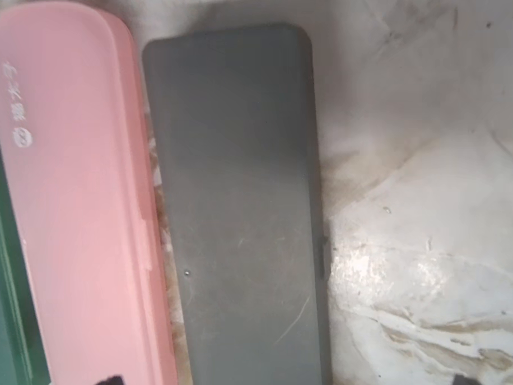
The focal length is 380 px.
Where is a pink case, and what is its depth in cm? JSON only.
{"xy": [59, 50], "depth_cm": 17.3}
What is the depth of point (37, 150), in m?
0.19
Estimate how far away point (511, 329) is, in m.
0.18
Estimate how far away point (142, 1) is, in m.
0.18
